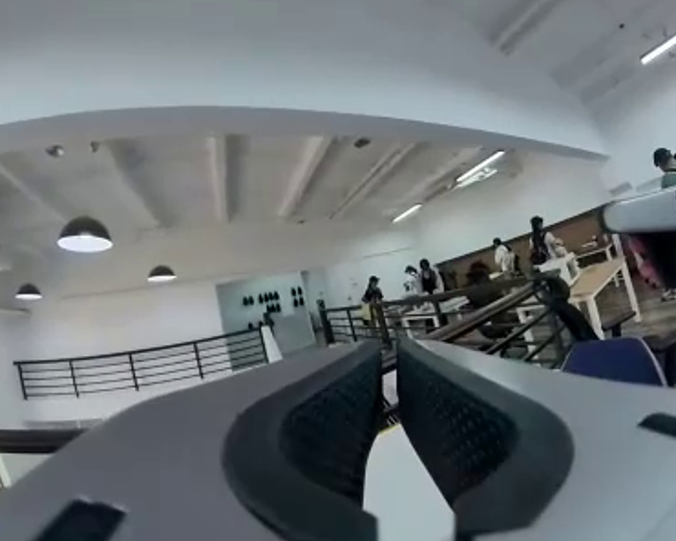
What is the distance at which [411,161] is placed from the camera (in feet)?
15.324

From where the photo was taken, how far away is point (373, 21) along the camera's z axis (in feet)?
4.598

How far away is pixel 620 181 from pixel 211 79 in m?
5.635

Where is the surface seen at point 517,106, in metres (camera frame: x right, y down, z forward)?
(1.641, -1.468, 1.880)

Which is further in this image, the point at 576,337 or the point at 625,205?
the point at 576,337

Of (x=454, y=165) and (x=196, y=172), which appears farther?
(x=454, y=165)

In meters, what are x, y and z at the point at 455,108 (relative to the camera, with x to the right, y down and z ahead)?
(0.781, -1.085, 1.527)

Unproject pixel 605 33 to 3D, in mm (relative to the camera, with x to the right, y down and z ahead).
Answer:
(3357, -2886, 1614)

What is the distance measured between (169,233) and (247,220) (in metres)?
1.679

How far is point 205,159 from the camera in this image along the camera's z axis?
384.3 centimetres

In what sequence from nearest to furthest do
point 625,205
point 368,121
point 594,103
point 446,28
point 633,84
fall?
point 625,205 → point 368,121 → point 446,28 → point 633,84 → point 594,103

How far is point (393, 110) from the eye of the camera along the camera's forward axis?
1.325m

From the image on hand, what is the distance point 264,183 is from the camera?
4918mm

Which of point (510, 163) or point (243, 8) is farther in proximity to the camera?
point (510, 163)

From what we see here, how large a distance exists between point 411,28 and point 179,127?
180.3 cm

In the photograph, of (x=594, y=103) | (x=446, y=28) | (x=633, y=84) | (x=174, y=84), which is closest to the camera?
(x=174, y=84)

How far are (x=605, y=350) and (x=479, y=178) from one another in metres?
4.908

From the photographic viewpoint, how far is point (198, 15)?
3.305 feet

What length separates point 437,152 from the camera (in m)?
4.477

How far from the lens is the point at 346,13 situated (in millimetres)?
1324

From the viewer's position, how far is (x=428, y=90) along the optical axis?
4.787 ft

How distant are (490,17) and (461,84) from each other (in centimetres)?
133.5

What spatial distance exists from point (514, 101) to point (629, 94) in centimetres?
331.8
